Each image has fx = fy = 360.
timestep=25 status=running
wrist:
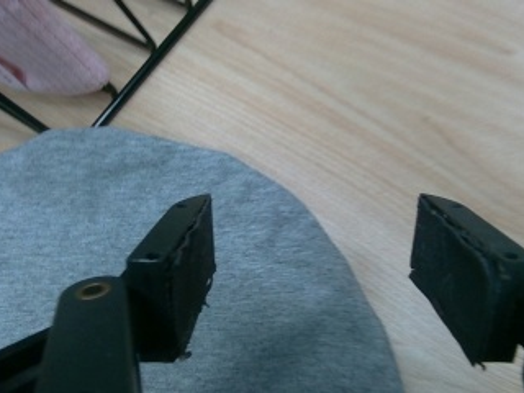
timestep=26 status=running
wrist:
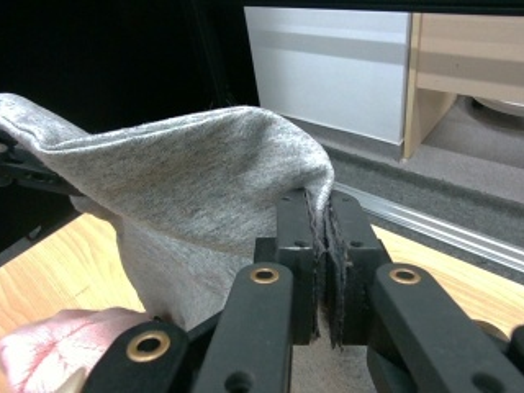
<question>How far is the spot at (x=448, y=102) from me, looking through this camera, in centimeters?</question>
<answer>161.6</answer>
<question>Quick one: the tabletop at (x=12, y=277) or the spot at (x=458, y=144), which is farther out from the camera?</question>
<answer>spot at (x=458, y=144)</answer>
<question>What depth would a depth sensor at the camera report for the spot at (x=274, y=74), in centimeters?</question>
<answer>166.9</answer>
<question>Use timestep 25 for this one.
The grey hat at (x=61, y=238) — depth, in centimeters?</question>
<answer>15.3</answer>
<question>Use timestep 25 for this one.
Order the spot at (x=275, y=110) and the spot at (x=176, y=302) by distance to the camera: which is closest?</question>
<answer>spot at (x=176, y=302)</answer>
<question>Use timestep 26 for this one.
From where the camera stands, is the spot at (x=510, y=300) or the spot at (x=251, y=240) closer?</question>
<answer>spot at (x=251, y=240)</answer>
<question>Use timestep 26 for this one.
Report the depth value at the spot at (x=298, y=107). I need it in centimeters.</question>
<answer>168.8</answer>
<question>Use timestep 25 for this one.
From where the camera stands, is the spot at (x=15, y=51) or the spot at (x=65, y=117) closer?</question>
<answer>spot at (x=15, y=51)</answer>
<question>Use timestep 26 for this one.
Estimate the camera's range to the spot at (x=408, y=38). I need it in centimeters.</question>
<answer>115.1</answer>
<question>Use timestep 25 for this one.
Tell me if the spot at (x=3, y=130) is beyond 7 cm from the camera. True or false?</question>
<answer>True</answer>
